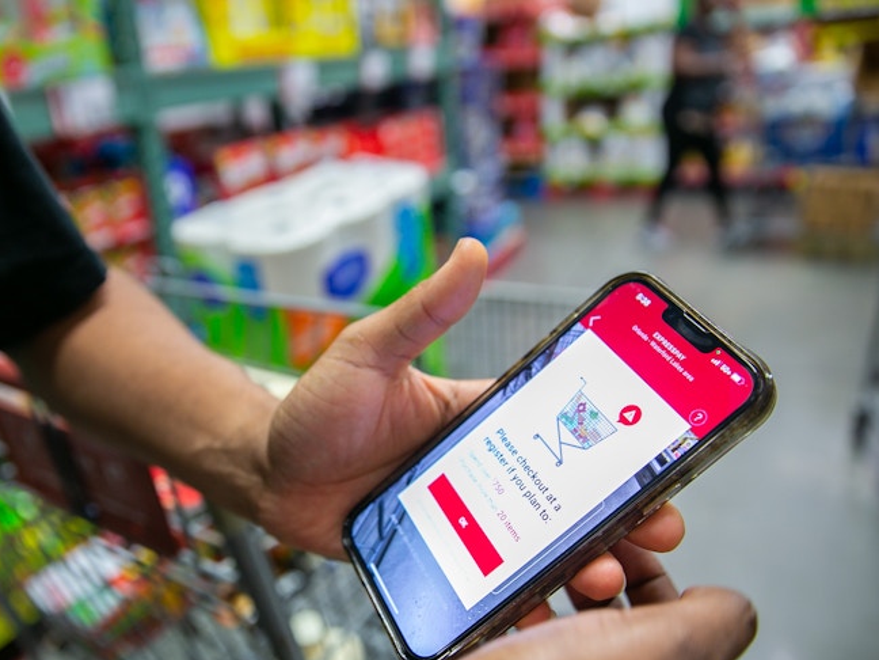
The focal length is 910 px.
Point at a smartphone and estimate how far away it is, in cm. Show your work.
Location: (552, 469)
Edges: (377, 607), (719, 330)
Size in pixels = √((719 − 377)² + (607 − 330)²) = 440 px
Actual size ≈ 13.6 cm
Depth = focal length × actual size ÷ size in pixels = 910 × 13.6 ÷ 440 = 28.1 cm
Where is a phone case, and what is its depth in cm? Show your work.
Location: (616, 520)
Edges: (392, 638), (746, 349)
Size in pixels = √((746 − 392)² + (638 − 349)²) = 457 px
Actual size ≈ 13.1 cm
Depth = focal length × actual size ÷ size in pixels = 910 × 13.1 ÷ 457 = 26.1 cm
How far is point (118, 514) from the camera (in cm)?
38.8
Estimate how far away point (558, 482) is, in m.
0.277
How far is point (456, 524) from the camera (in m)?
0.295
